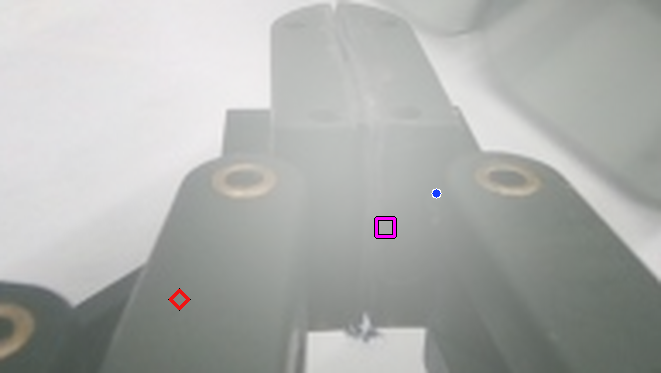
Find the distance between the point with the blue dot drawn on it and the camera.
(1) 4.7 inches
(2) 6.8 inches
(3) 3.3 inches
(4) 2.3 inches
3
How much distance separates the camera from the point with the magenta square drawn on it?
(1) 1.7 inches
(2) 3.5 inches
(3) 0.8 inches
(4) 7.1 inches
2
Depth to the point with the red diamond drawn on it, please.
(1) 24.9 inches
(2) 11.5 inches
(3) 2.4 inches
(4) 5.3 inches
3
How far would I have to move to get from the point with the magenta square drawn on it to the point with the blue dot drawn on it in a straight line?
0.3 inches
